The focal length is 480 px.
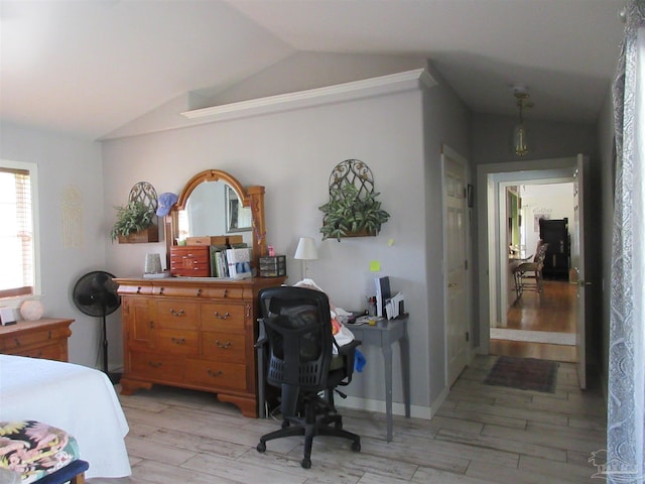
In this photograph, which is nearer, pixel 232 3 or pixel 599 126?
pixel 232 3

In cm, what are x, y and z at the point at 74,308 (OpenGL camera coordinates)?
(-233, -62, -446)

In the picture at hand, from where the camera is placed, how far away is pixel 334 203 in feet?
11.6

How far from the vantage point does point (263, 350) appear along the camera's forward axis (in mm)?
3430

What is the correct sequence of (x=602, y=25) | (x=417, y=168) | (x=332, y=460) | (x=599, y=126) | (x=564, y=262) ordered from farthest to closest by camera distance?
(x=564, y=262), (x=599, y=126), (x=417, y=168), (x=332, y=460), (x=602, y=25)

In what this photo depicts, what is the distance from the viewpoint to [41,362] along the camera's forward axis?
8.42 feet

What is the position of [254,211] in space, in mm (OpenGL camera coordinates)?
(-568, 257, -3979)

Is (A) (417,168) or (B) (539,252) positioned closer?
(A) (417,168)

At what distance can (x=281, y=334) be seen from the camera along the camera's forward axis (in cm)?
288

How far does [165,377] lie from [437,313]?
230 cm

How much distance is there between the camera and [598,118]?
4254 mm

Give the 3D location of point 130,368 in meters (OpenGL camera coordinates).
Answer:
(-1.67, -1.10, -4.15)

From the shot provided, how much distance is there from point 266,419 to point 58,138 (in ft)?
10.3

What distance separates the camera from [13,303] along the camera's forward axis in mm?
3936

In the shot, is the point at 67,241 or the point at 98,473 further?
the point at 67,241

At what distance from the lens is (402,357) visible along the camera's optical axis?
3.51 m

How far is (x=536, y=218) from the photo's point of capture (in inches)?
508

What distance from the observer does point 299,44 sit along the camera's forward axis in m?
3.69

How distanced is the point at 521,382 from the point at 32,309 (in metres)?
4.20

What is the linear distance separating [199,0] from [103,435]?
260 cm

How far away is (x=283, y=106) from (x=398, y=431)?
2598 mm

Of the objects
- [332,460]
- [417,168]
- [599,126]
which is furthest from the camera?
[599,126]

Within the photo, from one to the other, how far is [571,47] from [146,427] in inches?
147
